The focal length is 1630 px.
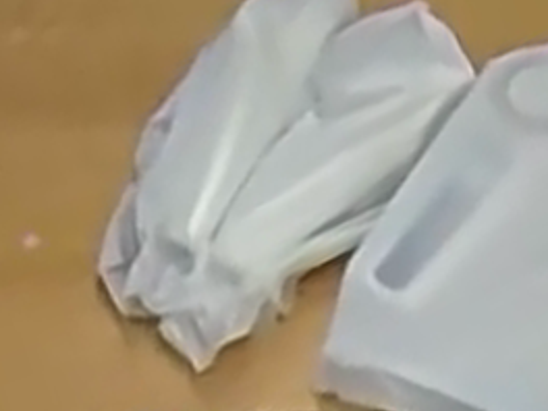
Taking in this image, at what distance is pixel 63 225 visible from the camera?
2.581 ft

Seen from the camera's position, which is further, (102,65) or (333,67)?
(102,65)

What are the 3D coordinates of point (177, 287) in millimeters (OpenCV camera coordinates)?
(-42, 36, 730)

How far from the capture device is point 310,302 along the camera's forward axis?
0.743m

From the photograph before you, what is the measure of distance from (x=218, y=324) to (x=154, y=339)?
3.4 cm

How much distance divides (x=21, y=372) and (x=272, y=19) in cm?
19.9

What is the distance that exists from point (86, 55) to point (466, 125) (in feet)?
0.715

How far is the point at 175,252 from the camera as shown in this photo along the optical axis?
28.78 inches

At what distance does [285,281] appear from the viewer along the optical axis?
736 millimetres

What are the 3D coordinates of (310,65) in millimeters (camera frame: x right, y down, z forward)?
(17, -65, 758)

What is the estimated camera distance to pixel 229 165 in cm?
75.0

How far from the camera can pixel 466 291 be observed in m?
0.716

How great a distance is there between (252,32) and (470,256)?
0.506 feet

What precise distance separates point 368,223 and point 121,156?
13.6cm

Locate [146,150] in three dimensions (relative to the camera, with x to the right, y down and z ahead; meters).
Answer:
(-0.060, -0.026, 0.780)

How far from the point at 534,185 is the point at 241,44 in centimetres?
15.6

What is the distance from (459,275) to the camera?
2.363 ft

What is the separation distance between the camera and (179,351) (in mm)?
723

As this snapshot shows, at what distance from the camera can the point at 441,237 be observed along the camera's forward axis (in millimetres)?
730
